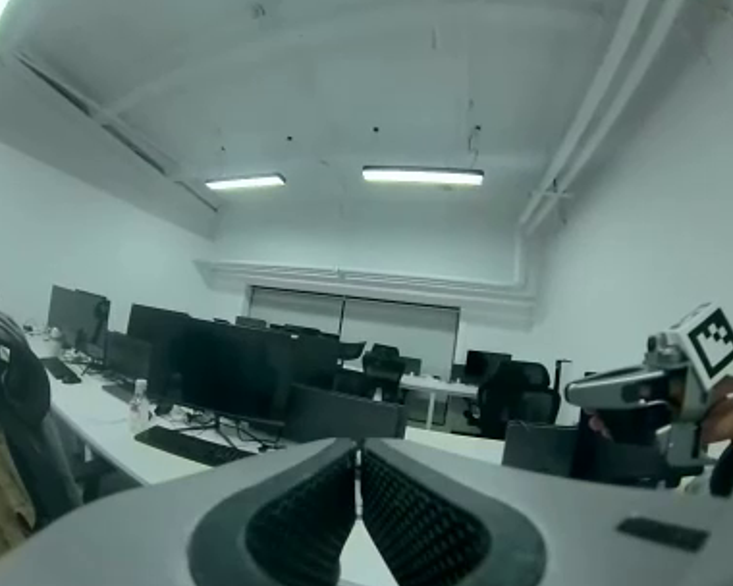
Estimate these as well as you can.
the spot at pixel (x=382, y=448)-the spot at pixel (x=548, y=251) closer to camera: the spot at pixel (x=382, y=448)
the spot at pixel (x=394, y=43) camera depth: 6ft
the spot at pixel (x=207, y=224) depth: 17ft
